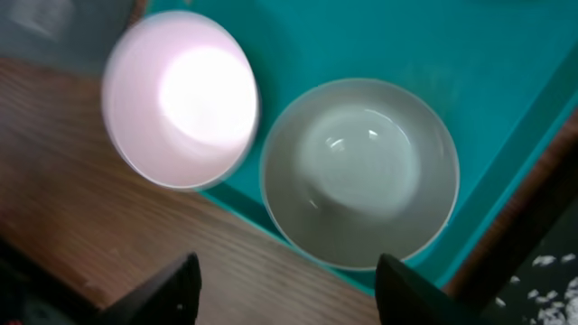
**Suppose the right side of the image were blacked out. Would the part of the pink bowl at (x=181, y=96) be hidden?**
no

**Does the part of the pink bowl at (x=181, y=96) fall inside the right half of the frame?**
no

